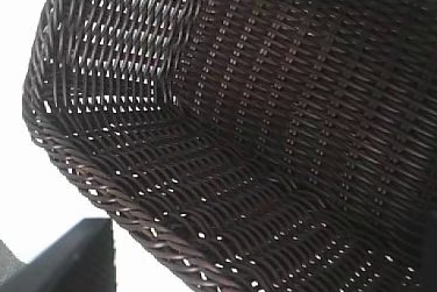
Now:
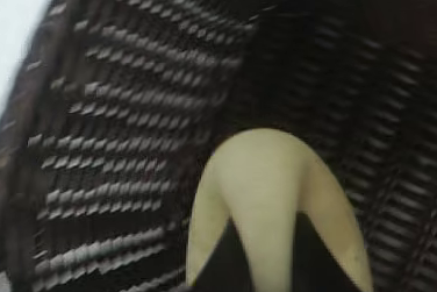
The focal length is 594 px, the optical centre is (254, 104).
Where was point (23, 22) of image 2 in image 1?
out of view
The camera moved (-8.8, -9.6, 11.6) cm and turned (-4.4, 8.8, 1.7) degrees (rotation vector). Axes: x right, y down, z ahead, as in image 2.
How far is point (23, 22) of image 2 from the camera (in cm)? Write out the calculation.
Same point in image 1: out of view, so can't triangulate
Estimated depth ≈ 35.7 cm
